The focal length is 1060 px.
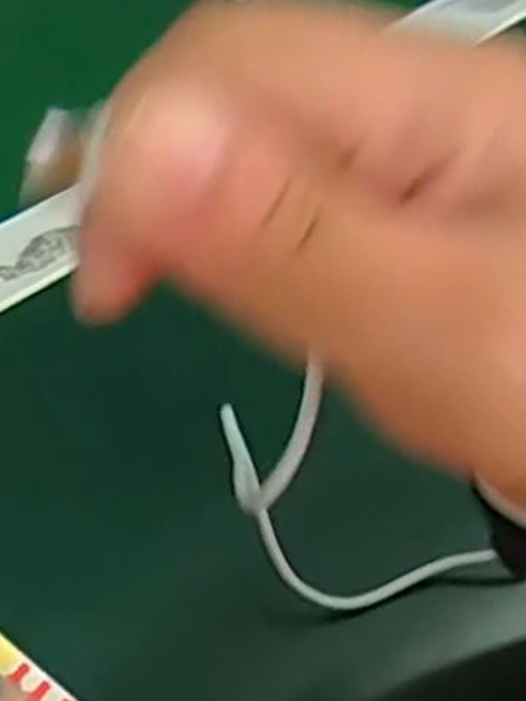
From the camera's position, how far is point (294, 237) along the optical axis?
13.2 centimetres

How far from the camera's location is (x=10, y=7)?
2.232ft

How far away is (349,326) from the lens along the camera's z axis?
0.136m

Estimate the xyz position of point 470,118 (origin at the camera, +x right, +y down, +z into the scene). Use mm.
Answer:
(27, -31, 139)

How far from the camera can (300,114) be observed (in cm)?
13.6

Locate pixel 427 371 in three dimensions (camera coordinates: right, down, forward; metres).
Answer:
(0.021, 0.003, 0.138)

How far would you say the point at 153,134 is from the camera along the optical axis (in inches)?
5.03

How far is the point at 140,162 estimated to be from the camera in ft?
0.422

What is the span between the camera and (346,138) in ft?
0.453

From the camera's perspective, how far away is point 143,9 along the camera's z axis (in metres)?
0.652

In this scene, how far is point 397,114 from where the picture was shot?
13.8 centimetres
